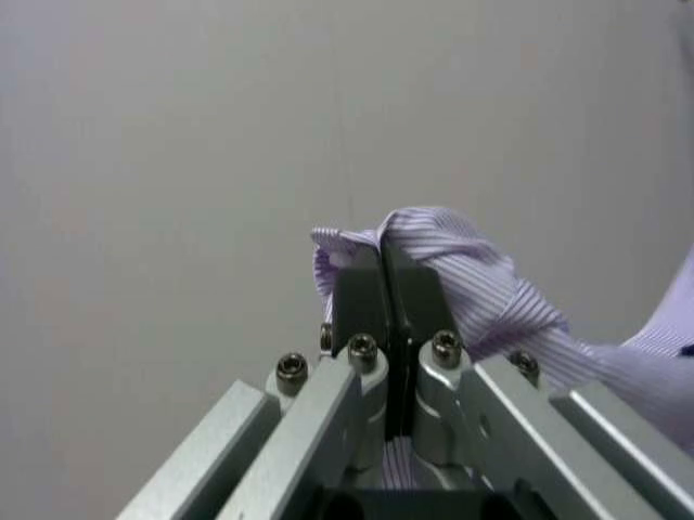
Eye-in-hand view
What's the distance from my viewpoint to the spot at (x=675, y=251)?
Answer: About 27 inches from the camera.
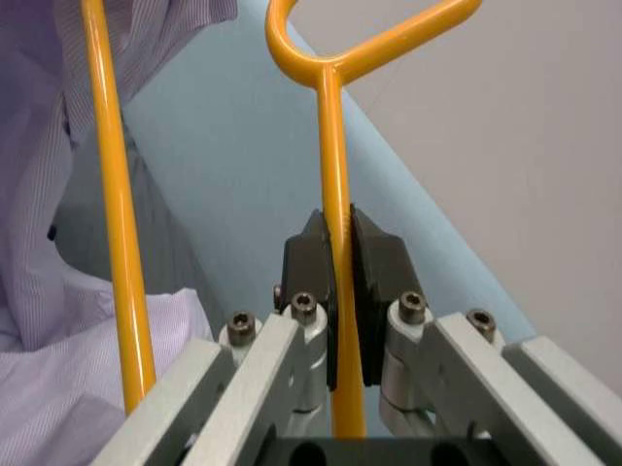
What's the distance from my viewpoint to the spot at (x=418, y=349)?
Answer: About 3 inches from the camera.
